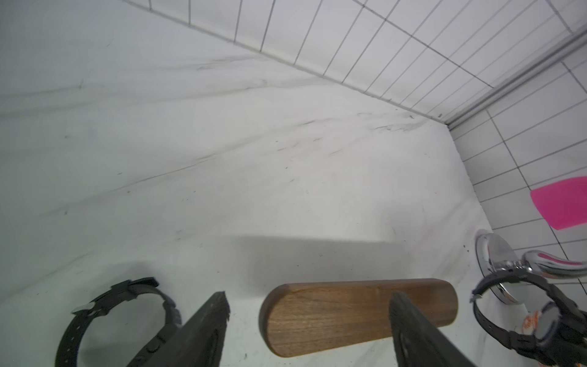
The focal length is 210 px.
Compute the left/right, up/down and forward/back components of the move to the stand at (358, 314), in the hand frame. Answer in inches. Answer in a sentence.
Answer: From the current fingertip position, the stand at (358, 314) is reached by moving 2.0in to the right, 4.0in down and 2.3in forward.
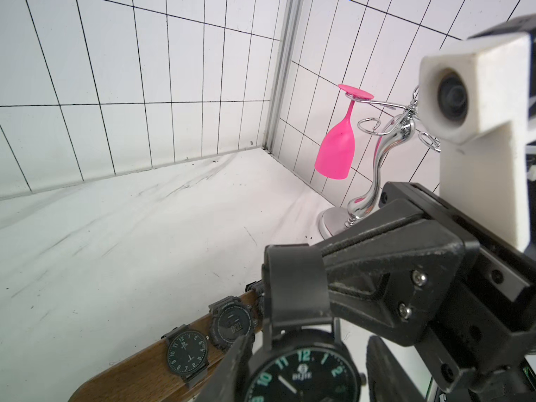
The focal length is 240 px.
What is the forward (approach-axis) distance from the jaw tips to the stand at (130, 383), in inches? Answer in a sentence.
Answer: Depth-wise, along the approach, the stand at (130, 383) lies in front of the fingers by 2.6in.
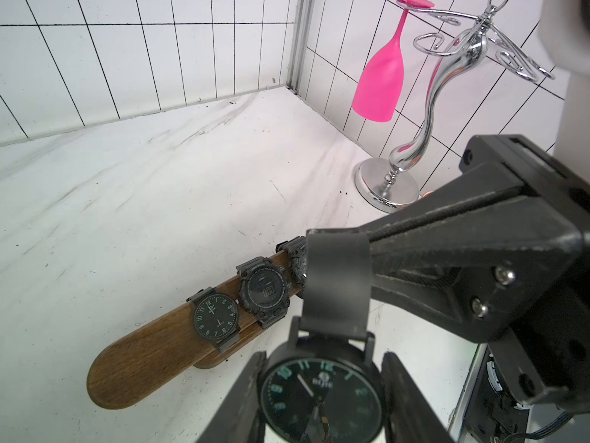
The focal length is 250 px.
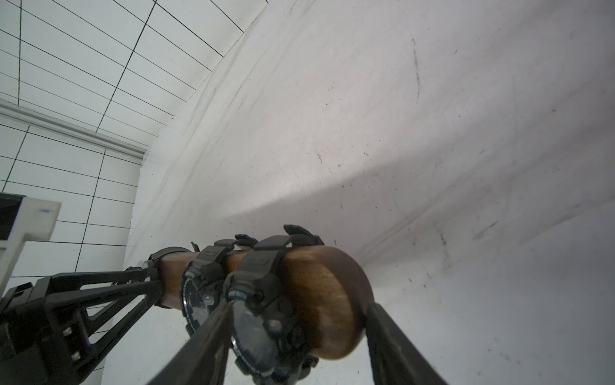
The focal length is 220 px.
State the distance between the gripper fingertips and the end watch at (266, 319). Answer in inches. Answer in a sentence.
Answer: Measured from the fingertips, the end watch at (266, 319) is 0.7in away.
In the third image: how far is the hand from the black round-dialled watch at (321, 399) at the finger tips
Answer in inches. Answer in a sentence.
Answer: From the fingertips, the distance to the black round-dialled watch at (321, 399) comes to 0.8in.
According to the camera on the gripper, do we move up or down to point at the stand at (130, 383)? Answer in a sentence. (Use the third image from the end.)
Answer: Per the wrist feed, pointing the jaws at the stand at (130, 383) needs a move down.
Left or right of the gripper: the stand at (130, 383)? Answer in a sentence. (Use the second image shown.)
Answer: The side of the gripper that the stand at (130, 383) is on is the left.
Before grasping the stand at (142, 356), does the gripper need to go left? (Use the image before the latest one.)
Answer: Yes
